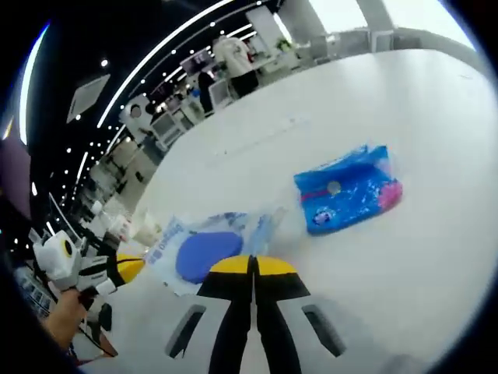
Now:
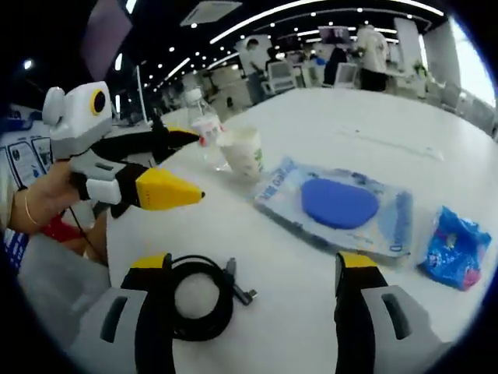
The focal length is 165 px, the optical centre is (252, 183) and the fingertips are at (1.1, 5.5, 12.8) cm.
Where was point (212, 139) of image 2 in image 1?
[127, 234]
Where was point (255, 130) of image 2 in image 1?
[146, 210]
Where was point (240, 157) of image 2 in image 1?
[147, 237]
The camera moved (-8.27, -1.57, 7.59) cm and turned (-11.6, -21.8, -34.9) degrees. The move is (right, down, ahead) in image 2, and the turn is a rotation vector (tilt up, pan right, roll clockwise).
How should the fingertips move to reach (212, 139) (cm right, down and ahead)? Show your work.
Match in image 1: (127, 234)
Lens distortion: too large to triangulate
Depth ≈ 30.1 cm
Right of the camera ≈ -7.5 cm
Down from the camera ≈ -8.4 cm
Offset = (right, down, depth) - fingertips = (-7.5, -8.4, 30.1) - (1.1, 5.5, 12.8) = (-8.6, -13.9, 17.3) cm
If I closed now, would that point be between the fingertips? no
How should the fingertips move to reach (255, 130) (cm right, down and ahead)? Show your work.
Match in image 1: (146, 210)
Lens distortion: too large to triangulate
Depth ≈ 25.5 cm
Right of the camera ≈ 0.5 cm
Down from the camera ≈ -8.6 cm
Offset = (right, down, depth) - fingertips = (0.5, -8.6, 25.5) - (1.1, 5.5, 12.8) = (-0.6, -14.1, 12.7) cm
If I closed now, would that point be between the fingertips? no
